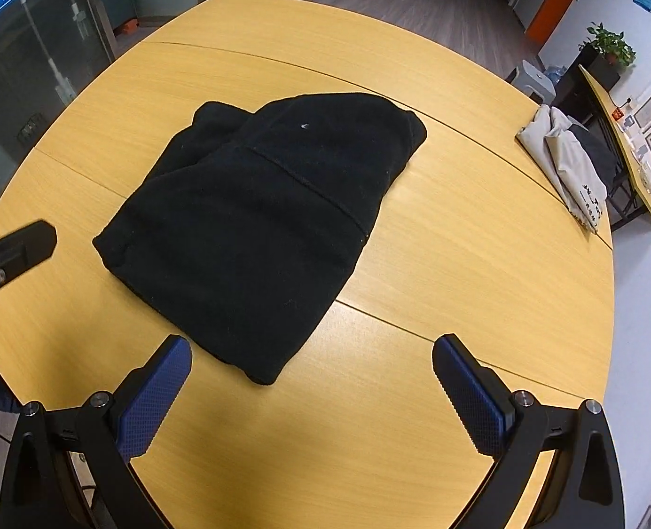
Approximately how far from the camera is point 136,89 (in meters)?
0.42

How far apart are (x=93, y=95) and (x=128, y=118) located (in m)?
0.19

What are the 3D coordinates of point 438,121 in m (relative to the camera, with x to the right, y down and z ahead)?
(0.223, -0.274, 0.482)

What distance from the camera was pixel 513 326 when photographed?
370mm

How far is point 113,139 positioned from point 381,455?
0.65m

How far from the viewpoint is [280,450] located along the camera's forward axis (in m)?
0.28

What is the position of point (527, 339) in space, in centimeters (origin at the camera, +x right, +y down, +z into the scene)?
(32.4, 12.2, 36.8)

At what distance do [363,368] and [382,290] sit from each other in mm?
100

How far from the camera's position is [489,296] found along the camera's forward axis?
14.92 inches

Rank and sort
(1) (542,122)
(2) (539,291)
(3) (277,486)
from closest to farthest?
(3) (277,486) < (2) (539,291) < (1) (542,122)

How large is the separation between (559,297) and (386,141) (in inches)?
16.65

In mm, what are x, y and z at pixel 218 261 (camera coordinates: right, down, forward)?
(-109, -2, 281)

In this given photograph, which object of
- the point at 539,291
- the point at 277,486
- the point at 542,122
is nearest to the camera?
the point at 277,486

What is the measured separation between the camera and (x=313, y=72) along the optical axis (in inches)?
18.84

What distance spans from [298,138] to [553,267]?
1.637 feet

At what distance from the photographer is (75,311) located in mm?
290

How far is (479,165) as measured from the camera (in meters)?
0.46

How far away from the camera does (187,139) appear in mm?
320

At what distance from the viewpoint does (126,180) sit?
1.176 ft

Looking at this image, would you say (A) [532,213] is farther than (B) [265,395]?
Yes

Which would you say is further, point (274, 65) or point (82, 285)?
point (274, 65)

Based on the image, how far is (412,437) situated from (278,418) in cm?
16.9
